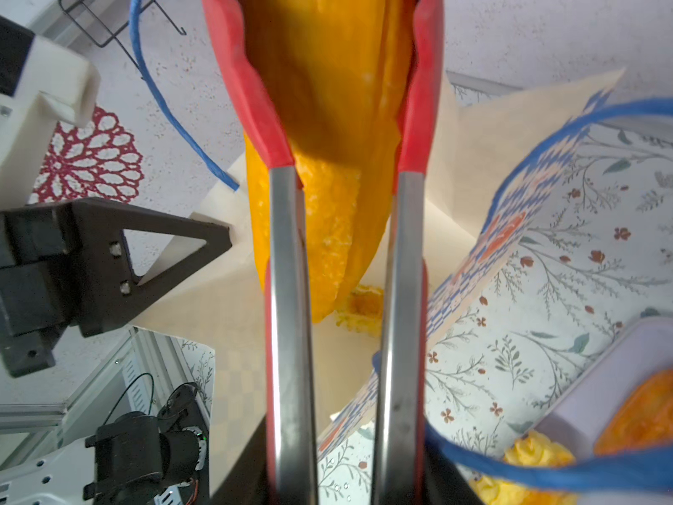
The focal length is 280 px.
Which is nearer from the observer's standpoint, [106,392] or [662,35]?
[662,35]

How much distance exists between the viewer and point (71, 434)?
1.901 feet

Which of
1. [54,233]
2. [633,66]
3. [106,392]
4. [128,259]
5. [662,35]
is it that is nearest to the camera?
[54,233]

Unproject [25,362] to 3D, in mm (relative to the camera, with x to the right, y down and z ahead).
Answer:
(-131, 43, 124)

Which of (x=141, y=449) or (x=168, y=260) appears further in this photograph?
(x=141, y=449)

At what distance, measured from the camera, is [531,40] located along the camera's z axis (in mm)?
423

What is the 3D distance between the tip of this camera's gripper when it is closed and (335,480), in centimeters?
34.3

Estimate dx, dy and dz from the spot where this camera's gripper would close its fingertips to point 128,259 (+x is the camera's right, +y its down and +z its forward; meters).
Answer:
(-0.123, -0.045, 0.073)

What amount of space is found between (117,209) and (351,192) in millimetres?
136

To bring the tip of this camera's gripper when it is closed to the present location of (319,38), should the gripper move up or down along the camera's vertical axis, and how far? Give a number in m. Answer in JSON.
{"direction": "up", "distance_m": 0.102}

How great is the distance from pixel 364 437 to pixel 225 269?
11.19 inches

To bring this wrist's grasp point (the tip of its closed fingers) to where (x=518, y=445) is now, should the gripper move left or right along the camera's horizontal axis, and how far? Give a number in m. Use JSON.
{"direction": "right", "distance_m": 0.173}

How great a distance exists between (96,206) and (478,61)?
618mm

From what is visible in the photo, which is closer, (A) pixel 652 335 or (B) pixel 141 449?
(A) pixel 652 335

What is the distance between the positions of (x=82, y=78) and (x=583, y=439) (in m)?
0.476

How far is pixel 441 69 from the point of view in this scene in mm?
69

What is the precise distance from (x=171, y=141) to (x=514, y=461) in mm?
625

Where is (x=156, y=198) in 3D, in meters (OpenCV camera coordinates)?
(-0.328, -0.093, 0.526)

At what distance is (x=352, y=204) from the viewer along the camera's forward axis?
10.6 cm

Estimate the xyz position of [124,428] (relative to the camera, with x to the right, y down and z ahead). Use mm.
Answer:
(-251, 195, 349)

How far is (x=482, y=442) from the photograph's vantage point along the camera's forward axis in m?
0.314

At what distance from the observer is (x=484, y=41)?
476 millimetres

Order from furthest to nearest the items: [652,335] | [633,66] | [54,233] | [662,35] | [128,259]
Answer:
1. [633,66]
2. [662,35]
3. [652,335]
4. [128,259]
5. [54,233]

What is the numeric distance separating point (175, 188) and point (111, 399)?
40.7 centimetres

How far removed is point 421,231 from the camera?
63mm

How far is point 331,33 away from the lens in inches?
2.90

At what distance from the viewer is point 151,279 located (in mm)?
180
